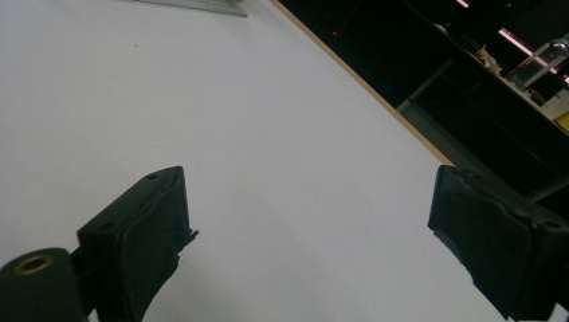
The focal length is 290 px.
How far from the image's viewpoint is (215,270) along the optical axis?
0.488 feet

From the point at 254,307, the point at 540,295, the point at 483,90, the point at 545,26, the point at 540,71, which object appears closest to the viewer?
the point at 540,295

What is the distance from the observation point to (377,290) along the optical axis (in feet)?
0.647

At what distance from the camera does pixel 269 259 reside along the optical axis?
16.9 centimetres

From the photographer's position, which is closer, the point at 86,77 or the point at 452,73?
the point at 86,77

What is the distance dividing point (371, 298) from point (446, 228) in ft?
0.405

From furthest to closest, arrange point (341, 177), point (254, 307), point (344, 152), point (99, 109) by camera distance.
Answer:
point (344, 152) > point (341, 177) > point (99, 109) > point (254, 307)

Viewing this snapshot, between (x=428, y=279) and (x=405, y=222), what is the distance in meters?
0.053

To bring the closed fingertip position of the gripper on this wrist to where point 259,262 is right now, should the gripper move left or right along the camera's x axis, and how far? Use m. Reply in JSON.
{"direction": "left", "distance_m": 0.023}

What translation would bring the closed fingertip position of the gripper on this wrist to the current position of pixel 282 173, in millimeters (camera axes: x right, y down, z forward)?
(-10, 3, 111)

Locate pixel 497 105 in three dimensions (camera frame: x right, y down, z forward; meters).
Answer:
(1.064, -0.276, 1.444)

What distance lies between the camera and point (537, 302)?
0.201 ft

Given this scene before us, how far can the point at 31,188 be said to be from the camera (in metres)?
0.130

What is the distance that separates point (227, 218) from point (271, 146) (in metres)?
0.083

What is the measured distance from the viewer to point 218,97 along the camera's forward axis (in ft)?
0.799

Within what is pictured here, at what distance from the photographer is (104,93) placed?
0.184m

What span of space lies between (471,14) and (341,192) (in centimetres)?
115.7

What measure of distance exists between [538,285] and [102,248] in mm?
90

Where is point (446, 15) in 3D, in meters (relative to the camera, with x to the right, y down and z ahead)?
(0.765, -0.686, 1.366)

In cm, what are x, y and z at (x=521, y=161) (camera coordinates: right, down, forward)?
(119.3, 0.5, 145.4)

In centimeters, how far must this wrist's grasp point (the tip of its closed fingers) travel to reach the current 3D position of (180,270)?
8.0

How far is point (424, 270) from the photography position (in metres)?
0.237

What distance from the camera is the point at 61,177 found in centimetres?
13.9

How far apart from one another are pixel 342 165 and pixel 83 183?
203 mm

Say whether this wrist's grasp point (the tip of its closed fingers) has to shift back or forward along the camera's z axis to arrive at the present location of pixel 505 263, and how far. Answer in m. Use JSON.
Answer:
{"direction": "back", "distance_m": 0.045}

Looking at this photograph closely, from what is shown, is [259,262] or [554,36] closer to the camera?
[259,262]
